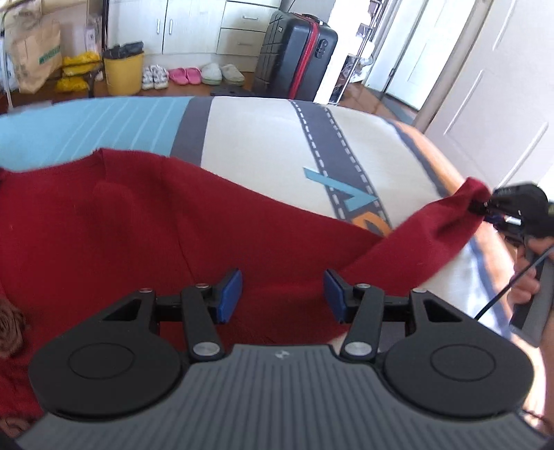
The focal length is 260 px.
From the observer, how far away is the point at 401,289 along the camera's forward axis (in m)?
0.175

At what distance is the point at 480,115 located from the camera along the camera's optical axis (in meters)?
1.093

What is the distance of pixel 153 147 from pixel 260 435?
0.913 feet

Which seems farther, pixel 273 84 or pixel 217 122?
pixel 273 84

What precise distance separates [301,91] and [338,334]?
99.5 cm

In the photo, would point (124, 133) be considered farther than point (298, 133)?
No

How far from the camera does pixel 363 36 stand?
109.3 centimetres

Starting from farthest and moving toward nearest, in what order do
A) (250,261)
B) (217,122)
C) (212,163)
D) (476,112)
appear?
(476,112) > (217,122) > (212,163) > (250,261)

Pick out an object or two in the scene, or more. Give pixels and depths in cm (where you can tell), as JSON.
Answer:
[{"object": "bed cover", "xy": [260, 138], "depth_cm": 29.9}, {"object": "black suitcase", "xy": [297, 55], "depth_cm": 83.3}, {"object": "brown garment", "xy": [10, 328]}, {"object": "dark red knitted sweater", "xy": [138, 221], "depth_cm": 16.7}, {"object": "yellow bin", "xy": [123, 69], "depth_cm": 91.8}]

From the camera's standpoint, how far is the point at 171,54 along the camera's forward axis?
124.0cm

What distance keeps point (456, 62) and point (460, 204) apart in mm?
1690

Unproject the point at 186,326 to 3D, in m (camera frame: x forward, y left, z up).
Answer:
(0.071, 0.029, -0.034)

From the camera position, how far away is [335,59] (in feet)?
3.180

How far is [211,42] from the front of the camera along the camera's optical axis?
1.287m

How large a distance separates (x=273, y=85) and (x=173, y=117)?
739 mm

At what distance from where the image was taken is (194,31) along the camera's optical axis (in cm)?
118.8

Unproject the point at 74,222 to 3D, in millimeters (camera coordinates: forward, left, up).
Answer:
(152, 161, -4)

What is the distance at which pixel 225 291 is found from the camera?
0.353ft
